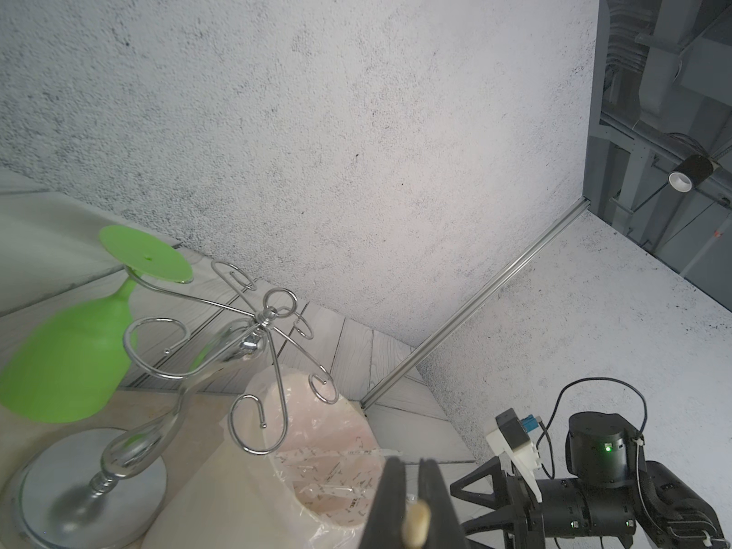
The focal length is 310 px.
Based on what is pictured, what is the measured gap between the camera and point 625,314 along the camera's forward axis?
0.715 metres

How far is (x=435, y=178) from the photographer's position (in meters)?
0.547

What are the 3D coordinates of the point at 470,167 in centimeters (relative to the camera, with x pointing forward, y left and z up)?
(56.7, -20.0, 18.6)

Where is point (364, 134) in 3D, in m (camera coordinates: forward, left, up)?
(0.439, -0.001, 0.180)

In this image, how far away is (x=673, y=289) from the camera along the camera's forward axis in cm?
67.5

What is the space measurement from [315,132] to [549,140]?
0.500m

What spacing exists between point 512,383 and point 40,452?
90.2cm

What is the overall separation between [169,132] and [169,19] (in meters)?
0.093

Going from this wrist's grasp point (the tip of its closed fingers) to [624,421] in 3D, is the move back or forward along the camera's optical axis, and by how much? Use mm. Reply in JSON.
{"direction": "forward", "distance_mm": 202}

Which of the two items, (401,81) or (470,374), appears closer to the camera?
(401,81)

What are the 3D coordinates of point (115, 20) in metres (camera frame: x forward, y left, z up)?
(0.289, 0.201, 0.193)

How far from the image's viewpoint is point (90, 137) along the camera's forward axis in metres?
0.331

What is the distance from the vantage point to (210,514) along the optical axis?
1.094 ft

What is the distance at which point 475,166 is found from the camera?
570mm

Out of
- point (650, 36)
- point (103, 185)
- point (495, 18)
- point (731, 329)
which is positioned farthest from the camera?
point (650, 36)

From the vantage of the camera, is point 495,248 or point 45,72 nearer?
point 45,72

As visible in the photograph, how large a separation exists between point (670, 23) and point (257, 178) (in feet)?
7.379

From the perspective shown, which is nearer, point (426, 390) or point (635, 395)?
point (635, 395)

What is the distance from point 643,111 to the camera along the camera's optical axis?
1892 millimetres

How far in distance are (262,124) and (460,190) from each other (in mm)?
373

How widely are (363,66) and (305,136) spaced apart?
10.4 centimetres

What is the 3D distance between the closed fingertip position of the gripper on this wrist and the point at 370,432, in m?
0.396

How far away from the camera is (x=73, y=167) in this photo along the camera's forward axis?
13.39 inches

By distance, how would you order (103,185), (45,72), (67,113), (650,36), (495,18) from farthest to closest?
(650,36), (495,18), (103,185), (67,113), (45,72)

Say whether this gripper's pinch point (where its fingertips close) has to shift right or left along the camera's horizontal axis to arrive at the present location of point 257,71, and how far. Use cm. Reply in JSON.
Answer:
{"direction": "left", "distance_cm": 12.1}

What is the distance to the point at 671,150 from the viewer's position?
1.777 meters

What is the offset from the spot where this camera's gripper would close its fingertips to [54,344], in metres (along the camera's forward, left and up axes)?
(0.209, 0.282, -0.003)
